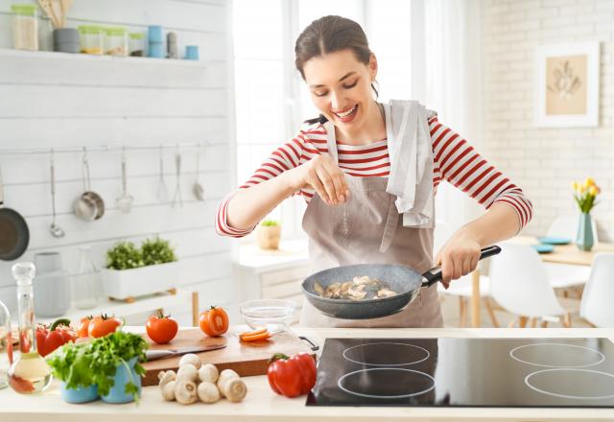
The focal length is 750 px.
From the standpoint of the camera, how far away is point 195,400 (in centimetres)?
157

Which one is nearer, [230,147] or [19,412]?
[19,412]

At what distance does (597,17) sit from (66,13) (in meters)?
3.60

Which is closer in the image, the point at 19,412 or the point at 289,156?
the point at 19,412

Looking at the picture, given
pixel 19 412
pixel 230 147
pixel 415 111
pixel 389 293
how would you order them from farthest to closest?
1. pixel 230 147
2. pixel 415 111
3. pixel 389 293
4. pixel 19 412

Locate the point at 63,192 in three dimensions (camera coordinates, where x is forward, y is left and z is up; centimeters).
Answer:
(358, 116, 9)

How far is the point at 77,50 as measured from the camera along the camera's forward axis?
136 inches

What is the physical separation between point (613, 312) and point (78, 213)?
2.72 metres

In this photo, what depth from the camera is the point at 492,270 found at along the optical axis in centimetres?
439

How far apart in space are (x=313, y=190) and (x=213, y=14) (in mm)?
2239

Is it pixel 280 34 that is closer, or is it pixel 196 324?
pixel 196 324

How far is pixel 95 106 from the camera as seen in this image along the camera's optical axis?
3.69 m

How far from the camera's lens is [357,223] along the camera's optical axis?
7.59 ft

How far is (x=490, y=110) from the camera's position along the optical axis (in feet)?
19.3

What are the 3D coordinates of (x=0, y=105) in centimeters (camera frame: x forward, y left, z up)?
(335, 137, 47)

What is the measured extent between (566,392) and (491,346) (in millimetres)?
339

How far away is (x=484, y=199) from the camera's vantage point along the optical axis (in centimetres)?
222

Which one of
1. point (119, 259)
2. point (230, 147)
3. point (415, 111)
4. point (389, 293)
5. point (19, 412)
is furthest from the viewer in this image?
point (230, 147)

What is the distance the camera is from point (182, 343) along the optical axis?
1.90 m

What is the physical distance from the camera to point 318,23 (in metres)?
2.13

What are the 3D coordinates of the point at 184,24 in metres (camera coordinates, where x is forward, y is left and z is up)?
(4.06, 0.66, 1.01)

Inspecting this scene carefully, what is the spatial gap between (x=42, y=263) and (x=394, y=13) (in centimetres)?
321

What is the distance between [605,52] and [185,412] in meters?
4.59
